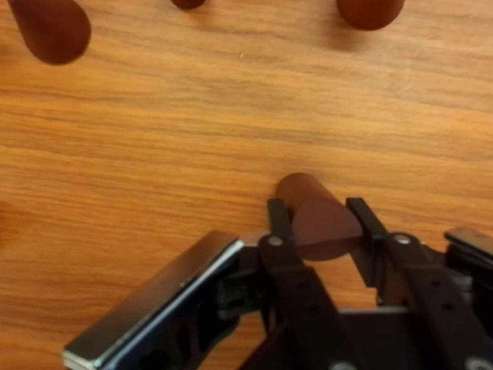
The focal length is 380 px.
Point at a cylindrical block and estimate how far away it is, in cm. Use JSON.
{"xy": [368, 9], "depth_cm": 21.2}
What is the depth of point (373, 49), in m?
0.232
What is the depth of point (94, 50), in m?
0.237
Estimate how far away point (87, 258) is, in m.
0.241
